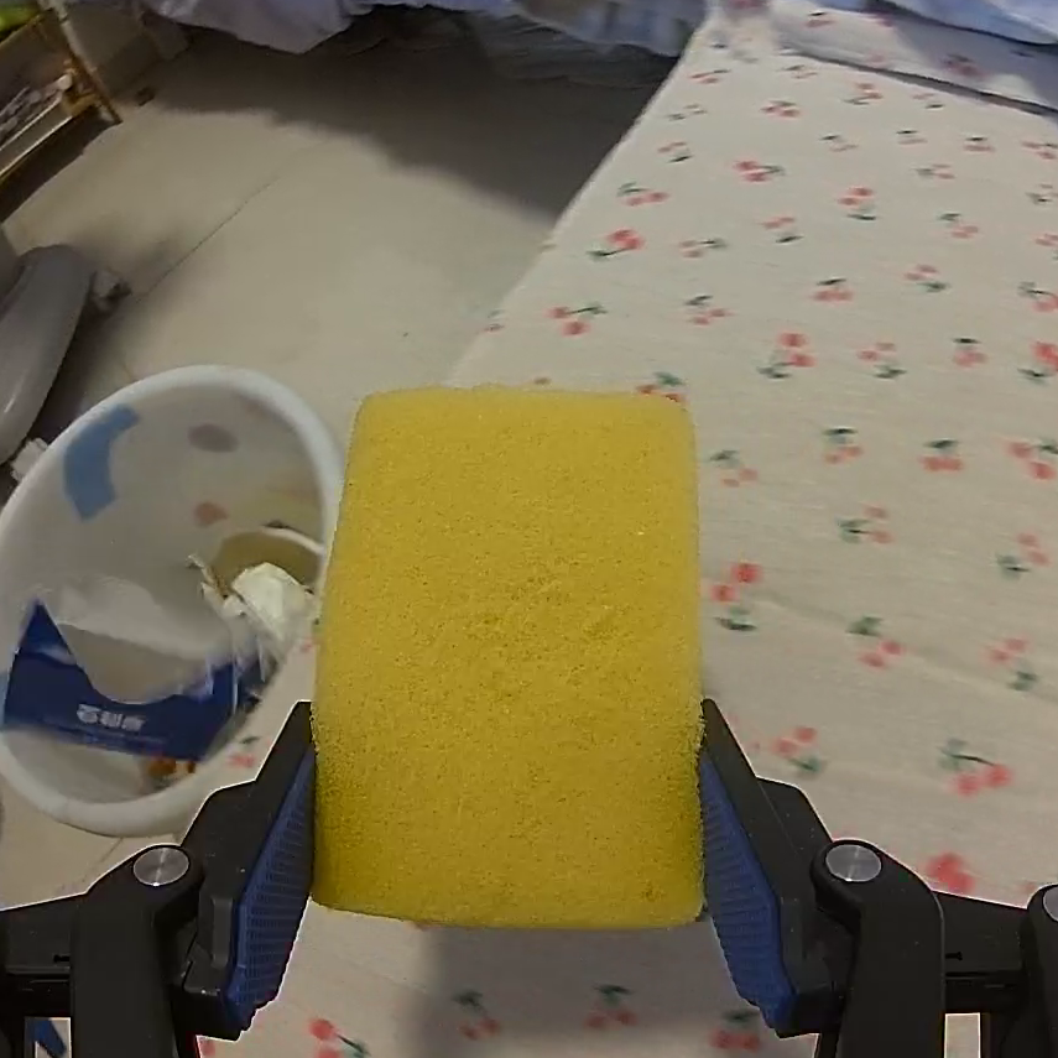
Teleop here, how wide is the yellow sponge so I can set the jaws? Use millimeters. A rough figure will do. around 56 millimetres
